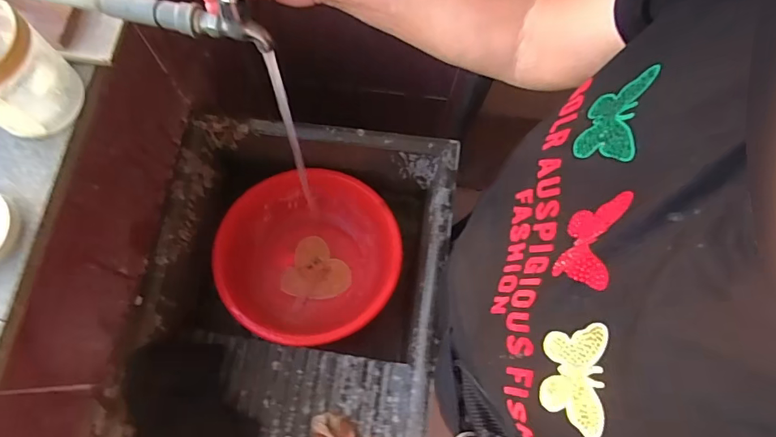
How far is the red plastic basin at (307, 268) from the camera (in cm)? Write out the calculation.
Edge pixels: (212, 256), (403, 256)
Real size ≈ 33.4 cm
Size in pixels = 403 − 212 = 191 px
Focal length ≈ 450 px
Depth = focal length × real size ÷ size in pixels = 450 × 33.4 ÷ 191 = 78.7 cm
